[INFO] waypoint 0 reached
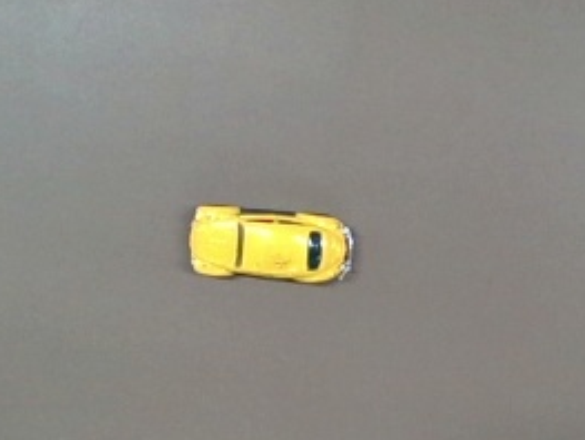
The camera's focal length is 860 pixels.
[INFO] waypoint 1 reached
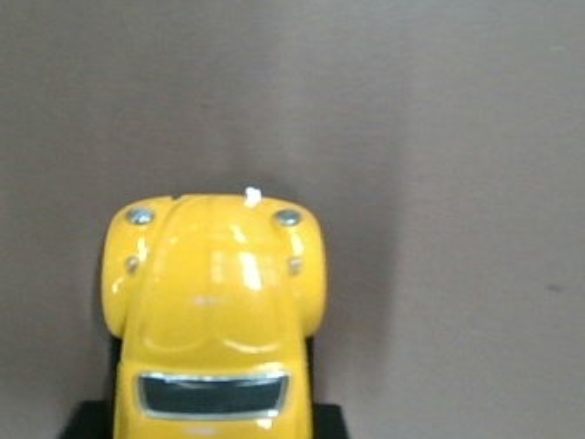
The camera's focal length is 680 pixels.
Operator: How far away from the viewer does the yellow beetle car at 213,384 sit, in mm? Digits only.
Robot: 128
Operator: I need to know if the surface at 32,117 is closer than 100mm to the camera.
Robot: No
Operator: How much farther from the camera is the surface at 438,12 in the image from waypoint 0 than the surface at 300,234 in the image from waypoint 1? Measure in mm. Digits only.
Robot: 441
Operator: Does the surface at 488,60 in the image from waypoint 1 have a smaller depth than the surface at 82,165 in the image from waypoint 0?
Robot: Yes
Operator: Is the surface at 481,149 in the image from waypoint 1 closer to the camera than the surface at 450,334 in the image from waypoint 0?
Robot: Yes
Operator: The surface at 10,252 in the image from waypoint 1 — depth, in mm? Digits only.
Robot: 150
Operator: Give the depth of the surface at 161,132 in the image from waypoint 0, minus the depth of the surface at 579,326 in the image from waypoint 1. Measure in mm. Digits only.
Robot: 439
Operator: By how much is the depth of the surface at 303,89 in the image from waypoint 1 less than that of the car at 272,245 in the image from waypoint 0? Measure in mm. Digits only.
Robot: 410
